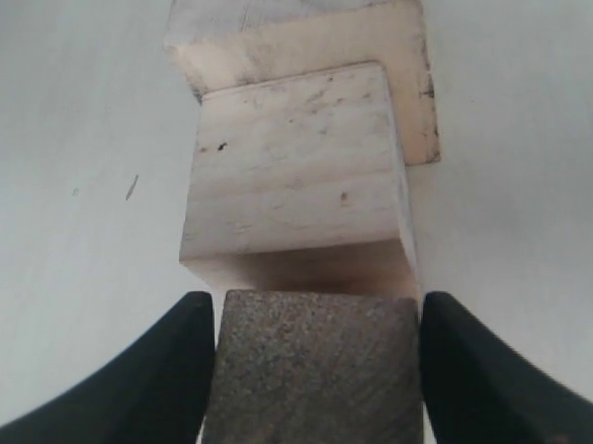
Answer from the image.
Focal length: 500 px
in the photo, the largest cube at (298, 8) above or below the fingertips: above
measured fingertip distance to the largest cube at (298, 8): 8.4 centimetres
